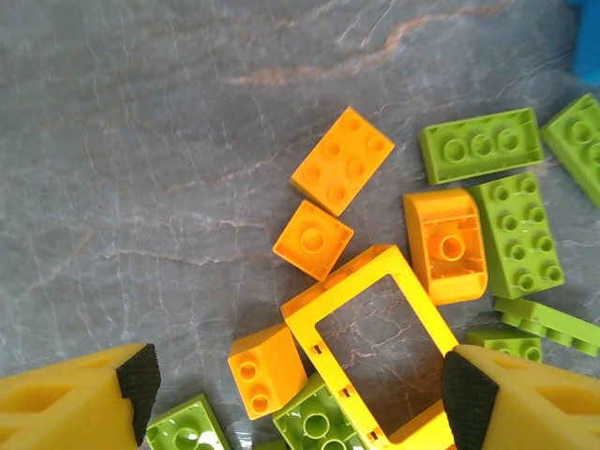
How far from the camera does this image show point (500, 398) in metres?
0.069

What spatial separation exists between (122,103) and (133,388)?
0.167 metres

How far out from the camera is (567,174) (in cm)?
21.9

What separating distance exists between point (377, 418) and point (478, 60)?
216mm

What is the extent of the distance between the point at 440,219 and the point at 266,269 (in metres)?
0.095

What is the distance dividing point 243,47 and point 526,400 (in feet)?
0.673

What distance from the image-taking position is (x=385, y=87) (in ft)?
0.694

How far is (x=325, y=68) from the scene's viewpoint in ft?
0.686

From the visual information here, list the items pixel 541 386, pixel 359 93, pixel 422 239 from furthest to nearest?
pixel 359 93, pixel 422 239, pixel 541 386

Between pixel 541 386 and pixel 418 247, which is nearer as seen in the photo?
pixel 541 386

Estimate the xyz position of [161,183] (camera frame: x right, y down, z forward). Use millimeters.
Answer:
(-73, -23, 199)

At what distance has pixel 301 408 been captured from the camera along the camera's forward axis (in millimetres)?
181

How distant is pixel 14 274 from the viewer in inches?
7.55

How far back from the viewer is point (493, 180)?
214mm

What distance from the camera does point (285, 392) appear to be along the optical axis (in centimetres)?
17.6

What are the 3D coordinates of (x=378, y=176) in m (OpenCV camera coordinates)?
(0.047, -0.028, 0.209)

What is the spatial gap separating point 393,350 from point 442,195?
90 mm

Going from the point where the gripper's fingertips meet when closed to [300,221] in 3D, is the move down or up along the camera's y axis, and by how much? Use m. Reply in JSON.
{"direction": "up", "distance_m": 0.037}

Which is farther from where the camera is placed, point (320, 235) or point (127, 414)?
point (320, 235)

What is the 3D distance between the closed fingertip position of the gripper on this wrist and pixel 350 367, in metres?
0.123

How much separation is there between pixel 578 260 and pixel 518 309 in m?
0.063

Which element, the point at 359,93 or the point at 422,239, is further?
the point at 359,93

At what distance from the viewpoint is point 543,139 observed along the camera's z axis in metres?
0.217

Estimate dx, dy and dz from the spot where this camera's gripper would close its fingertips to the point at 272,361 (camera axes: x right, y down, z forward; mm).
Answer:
(-12, 30, 82)

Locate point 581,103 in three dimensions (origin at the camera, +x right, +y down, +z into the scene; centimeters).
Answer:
(16.4, -7.0, 20.9)

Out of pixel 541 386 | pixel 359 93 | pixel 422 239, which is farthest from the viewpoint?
pixel 359 93

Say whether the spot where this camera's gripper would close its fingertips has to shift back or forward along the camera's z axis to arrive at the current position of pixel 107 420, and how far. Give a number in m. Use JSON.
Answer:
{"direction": "back", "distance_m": 0.023}
